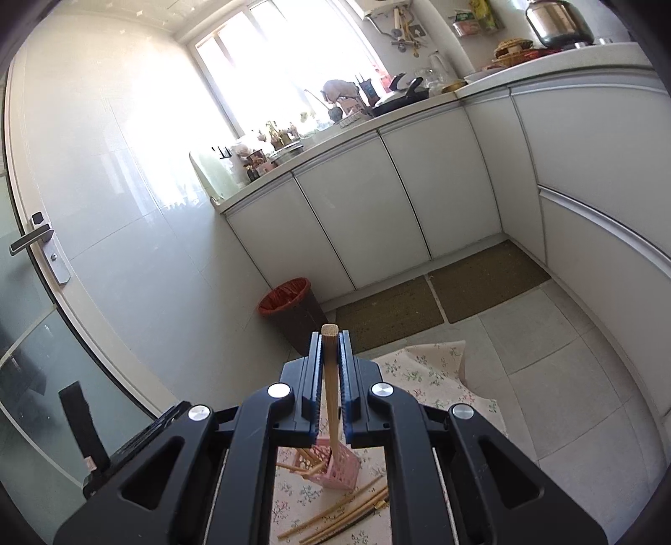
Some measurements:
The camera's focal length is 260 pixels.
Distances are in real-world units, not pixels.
Q1. How far does the point at x=405, y=385 sit from the point at x=297, y=186?
A1. That's roughly 883 millimeters.

Q2. Which would the camera see as farther away: the point at x=474, y=242 or the point at x=332, y=147?
A2. The point at x=474, y=242 is more distant.

Q3. What's the depth to the point at x=405, y=385?
A3. It's roughly 491 millimeters from the lens.

